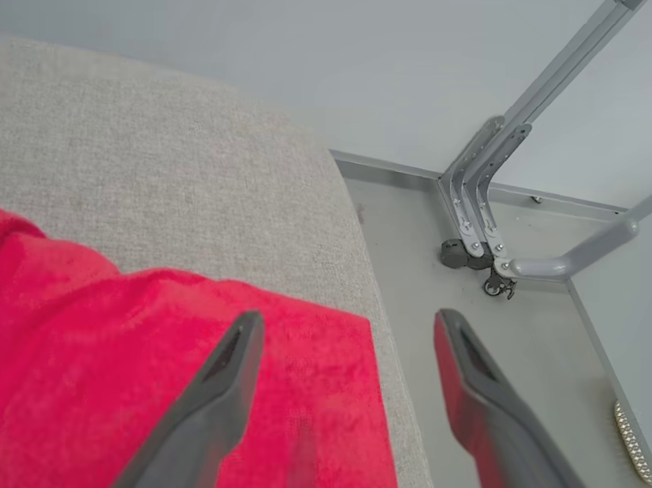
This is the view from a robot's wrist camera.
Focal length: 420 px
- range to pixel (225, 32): 560 millimeters
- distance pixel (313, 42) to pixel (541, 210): 845 millimeters
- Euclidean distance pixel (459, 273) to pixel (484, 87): 391 millimeters
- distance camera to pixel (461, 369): 80 millimeters
